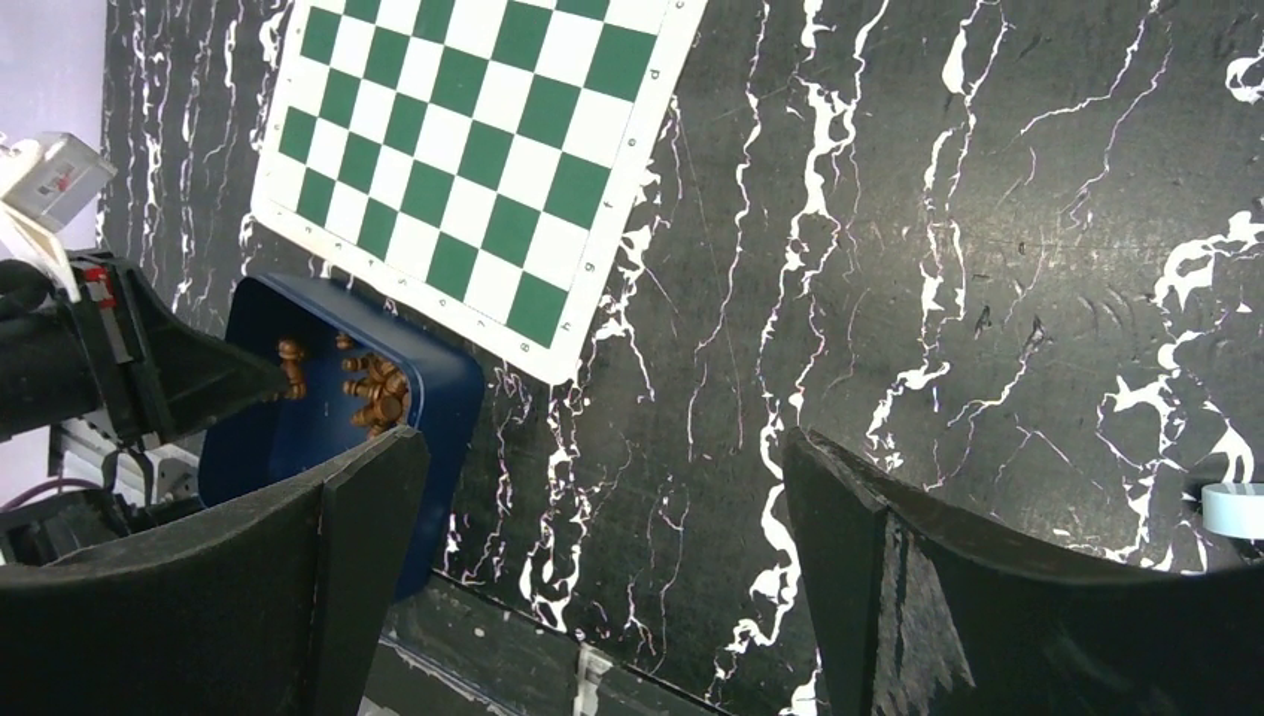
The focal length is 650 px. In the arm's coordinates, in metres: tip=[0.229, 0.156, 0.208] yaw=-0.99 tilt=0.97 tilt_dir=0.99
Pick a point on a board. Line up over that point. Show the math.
Board: pixel (467, 112)
Going straight down, the gripper lands at: (808, 393)
Offset right in the image ≈ -0.214 m
Offset up in the image ≈ 0.174 m
Image right, in the arm's axes = (cos(yaw), sin(yaw)) = (cos(-0.99), sin(-0.99)) = (0.549, -0.836)
Image up, in the arm's axes = (-sin(yaw), cos(yaw)) = (0.836, 0.549)
Move = offset right · image right + offset up · image up = -0.214 · (0.549, -0.836) + 0.174 · (0.836, 0.549) = (0.028, 0.274) m
New position = tip + move = (0.229, 0.156) + (0.028, 0.274) = (0.257, 0.430) m
Distance to move = √(0.028² + 0.274²) = 0.275 m
Lined up to begin with (within 0.02 m)? 0.275 ≥ 0.02, so no
